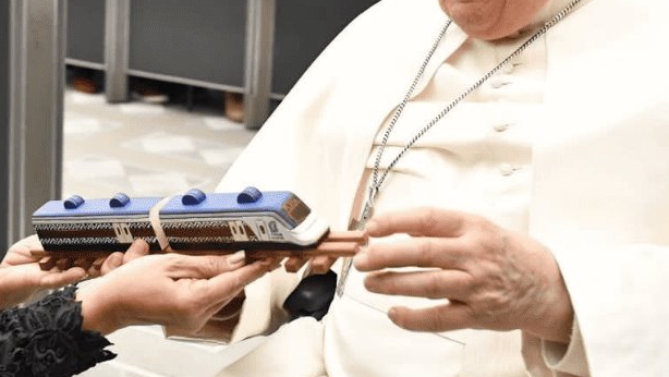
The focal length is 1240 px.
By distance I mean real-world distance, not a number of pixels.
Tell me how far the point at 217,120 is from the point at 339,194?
557 cm

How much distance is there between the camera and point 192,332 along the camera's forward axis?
6.12 ft

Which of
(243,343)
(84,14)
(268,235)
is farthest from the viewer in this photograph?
(84,14)

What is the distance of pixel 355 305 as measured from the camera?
210 cm

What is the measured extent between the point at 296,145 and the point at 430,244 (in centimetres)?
79

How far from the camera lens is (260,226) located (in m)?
1.57

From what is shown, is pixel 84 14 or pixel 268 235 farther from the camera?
pixel 84 14

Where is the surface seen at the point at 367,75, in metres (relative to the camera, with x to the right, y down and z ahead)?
(0.06, -0.20, 2.25)

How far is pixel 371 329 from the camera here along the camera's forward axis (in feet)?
6.75

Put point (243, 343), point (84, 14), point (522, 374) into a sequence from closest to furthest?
point (522, 374)
point (243, 343)
point (84, 14)

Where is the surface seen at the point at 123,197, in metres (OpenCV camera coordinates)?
(-0.29, 0.01, 1.69)

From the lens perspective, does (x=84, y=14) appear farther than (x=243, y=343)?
Yes

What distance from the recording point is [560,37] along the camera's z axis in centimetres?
207

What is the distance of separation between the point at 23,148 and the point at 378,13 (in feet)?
7.08

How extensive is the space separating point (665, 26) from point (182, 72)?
594 centimetres

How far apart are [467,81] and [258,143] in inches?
16.5

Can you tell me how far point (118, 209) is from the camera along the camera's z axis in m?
1.70

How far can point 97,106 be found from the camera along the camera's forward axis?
7909mm

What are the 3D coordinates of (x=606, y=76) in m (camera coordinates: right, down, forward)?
(0.42, -0.18, 1.99)

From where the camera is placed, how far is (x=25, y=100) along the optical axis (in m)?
4.14

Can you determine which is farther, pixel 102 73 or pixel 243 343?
pixel 102 73

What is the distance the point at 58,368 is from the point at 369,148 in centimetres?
74

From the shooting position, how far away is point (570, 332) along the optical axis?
172 centimetres
